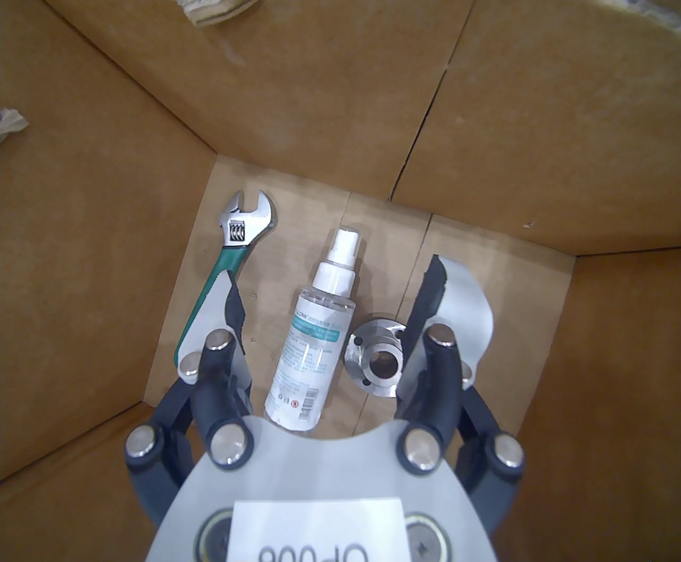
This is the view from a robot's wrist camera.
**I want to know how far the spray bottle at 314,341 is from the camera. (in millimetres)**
Approx. 155 mm

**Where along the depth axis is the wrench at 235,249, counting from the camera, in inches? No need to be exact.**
Approx. 7 in

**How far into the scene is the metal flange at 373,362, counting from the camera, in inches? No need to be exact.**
Approx. 7 in

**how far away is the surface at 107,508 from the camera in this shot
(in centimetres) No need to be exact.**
Approx. 13 cm

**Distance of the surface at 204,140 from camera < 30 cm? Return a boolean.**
True

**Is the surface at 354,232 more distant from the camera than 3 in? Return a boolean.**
True

